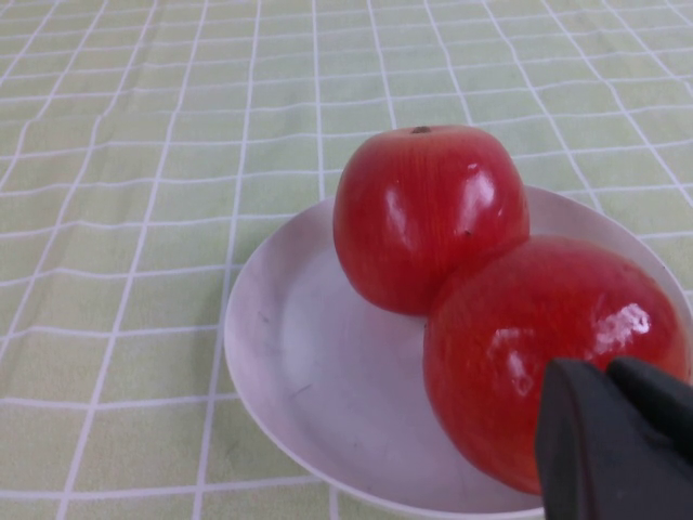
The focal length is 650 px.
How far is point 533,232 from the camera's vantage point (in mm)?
319

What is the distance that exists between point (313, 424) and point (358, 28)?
0.38 meters

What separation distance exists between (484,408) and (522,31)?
406 millimetres

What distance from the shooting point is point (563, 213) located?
1.022ft

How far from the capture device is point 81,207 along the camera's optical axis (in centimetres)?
37.1

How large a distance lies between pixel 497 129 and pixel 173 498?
0.29 meters

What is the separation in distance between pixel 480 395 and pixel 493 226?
0.230 ft

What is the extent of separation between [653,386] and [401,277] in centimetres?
14.6

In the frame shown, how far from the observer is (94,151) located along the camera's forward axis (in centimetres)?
41.5

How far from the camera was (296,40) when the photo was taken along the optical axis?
526mm

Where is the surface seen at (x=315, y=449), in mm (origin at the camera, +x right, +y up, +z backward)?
(-10, -66, -240)

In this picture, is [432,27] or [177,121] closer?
[177,121]

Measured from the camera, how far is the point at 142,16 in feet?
1.92

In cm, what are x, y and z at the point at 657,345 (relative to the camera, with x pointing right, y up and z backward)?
(8.6, -2.1, -17.9)

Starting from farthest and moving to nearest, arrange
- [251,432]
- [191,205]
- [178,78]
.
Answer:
[178,78] → [191,205] → [251,432]

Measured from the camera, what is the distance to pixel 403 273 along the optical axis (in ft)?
0.79

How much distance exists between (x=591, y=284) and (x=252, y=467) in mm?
137

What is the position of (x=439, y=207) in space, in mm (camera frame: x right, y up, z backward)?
(34, 22, -231)

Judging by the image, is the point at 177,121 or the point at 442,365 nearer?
the point at 442,365

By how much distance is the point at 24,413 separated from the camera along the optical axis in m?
0.27

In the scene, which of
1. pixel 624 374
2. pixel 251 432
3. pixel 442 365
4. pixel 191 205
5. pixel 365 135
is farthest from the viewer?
pixel 365 135

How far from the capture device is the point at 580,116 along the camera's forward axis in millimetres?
412

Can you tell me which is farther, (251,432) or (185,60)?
(185,60)
